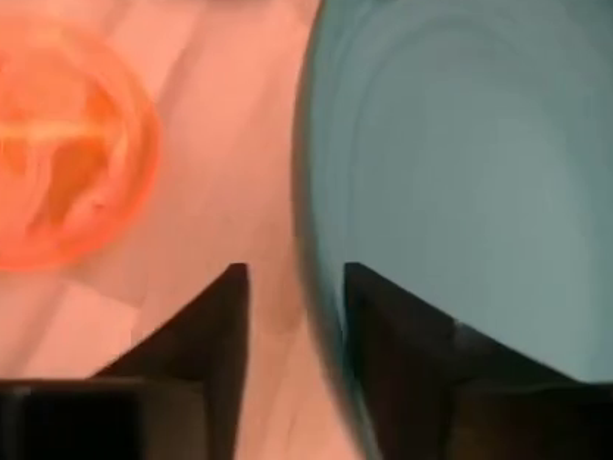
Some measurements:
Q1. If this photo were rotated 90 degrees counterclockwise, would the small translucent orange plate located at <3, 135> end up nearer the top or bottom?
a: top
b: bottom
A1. b

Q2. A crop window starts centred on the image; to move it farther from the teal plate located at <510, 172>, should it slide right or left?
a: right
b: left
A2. b

